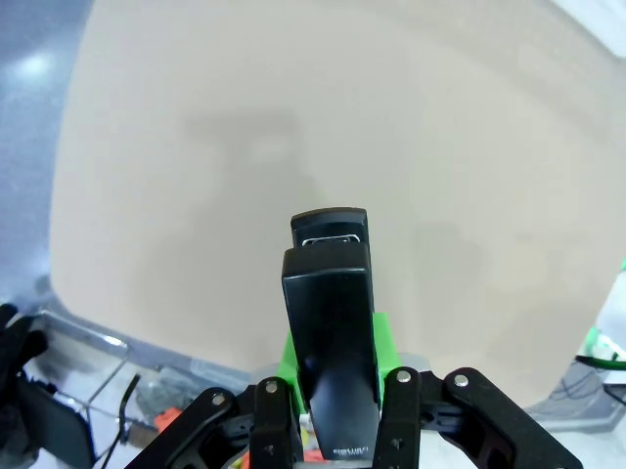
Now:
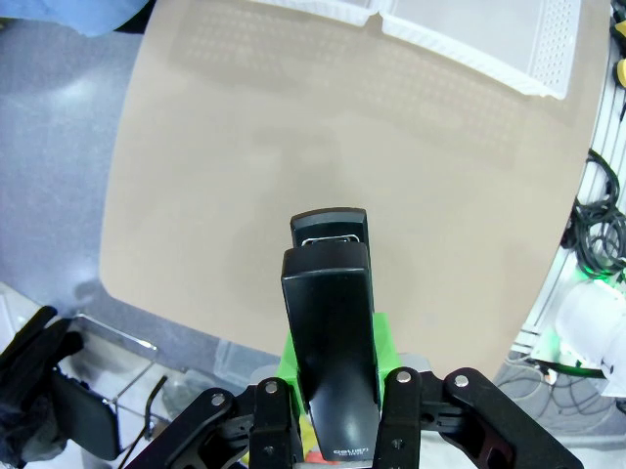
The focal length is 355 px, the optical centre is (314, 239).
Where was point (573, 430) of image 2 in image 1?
[562, 414]
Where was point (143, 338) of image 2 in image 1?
[112, 334]
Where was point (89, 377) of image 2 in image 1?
[57, 378]
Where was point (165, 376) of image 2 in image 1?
[138, 375]
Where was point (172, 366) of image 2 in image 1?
[145, 365]
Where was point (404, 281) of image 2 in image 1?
[483, 280]
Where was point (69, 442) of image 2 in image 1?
[42, 451]
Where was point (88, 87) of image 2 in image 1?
[48, 56]
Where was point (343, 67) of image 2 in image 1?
out of view
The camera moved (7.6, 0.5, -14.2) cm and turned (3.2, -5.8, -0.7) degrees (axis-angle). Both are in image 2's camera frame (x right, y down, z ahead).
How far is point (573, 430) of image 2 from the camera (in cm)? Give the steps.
In image 1: (562, 414)
Lens distortion: too large to triangulate
Depth by eye ≈ 154.9 cm
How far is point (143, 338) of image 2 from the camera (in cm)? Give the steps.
In image 1: (112, 334)
Lens distortion: too large to triangulate
Depth by eye ≈ 154.0 cm
